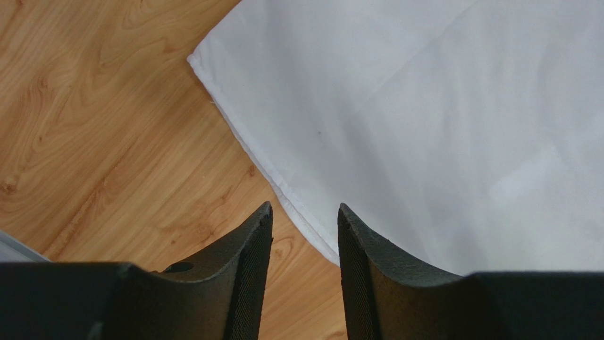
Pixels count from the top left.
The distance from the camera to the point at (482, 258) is 278 mm.
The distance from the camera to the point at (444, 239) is 268 mm.
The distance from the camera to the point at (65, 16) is 188 mm.
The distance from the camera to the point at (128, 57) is 199 mm.
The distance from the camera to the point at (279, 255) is 264 mm.
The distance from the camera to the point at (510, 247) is 275 mm.
